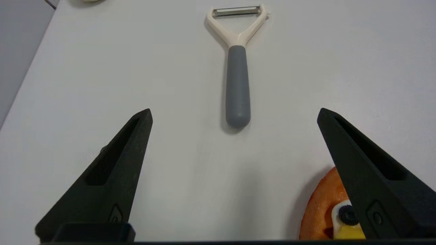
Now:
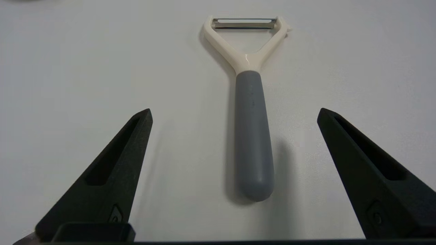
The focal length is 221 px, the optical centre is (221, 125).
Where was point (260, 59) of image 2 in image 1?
[245, 36]
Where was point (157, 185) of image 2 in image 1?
[177, 124]
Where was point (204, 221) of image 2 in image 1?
[207, 144]
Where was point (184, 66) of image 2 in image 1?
[193, 45]
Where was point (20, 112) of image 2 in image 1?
[91, 82]
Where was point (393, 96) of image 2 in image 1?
[347, 58]
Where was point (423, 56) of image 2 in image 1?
[376, 26]
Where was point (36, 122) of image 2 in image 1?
[101, 88]
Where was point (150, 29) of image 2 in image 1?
[169, 20]
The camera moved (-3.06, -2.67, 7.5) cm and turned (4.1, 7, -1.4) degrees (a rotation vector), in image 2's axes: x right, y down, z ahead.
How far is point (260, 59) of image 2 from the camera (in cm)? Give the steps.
In image 1: (245, 36)
Lens distortion: small
Without the rotation = (245, 36) rotated by (-4.1, -7, 1.4) degrees = (220, 55)
Disparity in x = 220 - 260 = -40 px
Pixels from centre = 220 - 221 = -1 px
Depth = (focal length * move right - pixels from centre * move ahead) / disparity = (221 * (-3.06) - (-1) * 7.5) / (-40) = (-676.26 - (-7.5)) / (-40) = -668.76 / (-40) = 16.7 cm
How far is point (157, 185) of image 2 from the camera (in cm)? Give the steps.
In image 1: (177, 124)
Lens distortion: small
Without the rotation = (177, 124) rotated by (-4.1, -7, 1.4) degrees = (148, 139)
Disparity in y = 139 - 185 = -46 px
Pixels from centre = 139 - 125 = 14 px
Depth = (focal length * move down - pixels from centre * move ahead) / disparity = (221 * (-2.67) - 14 * 7.5) / (-46) = (-590.07 - 105) / (-46) = -695.07 / (-46) = 15.1 cm
